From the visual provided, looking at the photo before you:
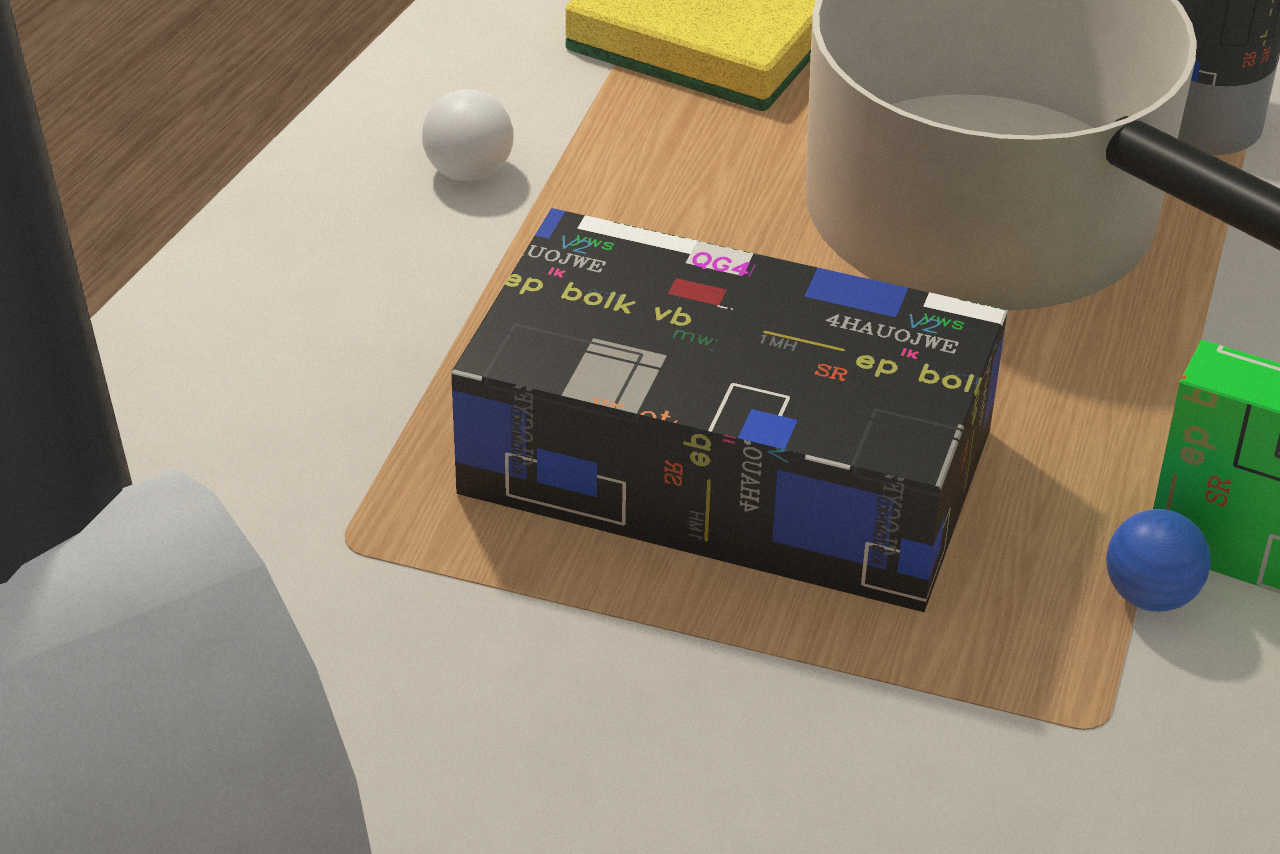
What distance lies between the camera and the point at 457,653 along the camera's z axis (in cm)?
97.7

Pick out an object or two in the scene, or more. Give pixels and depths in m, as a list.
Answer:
- box [729,405]: 0.983 m
- pot [1003,187]: 1.087 m

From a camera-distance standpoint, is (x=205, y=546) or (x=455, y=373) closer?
(x=205, y=546)

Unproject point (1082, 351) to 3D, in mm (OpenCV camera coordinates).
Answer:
(193, -33, 1115)

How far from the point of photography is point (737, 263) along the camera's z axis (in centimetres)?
104.8

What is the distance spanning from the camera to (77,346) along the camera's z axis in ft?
1.58

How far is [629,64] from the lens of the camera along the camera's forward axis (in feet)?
4.16

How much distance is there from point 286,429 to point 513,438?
0.12 metres

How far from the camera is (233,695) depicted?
43.8 cm

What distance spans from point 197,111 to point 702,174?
161.2 centimetres

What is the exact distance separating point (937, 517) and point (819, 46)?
0.843 ft

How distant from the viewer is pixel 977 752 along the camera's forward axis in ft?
3.10

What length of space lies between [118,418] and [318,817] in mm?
652

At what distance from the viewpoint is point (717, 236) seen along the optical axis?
1.17m

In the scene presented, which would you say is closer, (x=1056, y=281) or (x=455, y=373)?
(x=455, y=373)

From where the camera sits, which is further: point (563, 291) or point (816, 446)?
point (563, 291)

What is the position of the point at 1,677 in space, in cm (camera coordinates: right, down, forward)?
(-10.8, 4.2, 43.0)

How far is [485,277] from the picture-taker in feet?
3.76
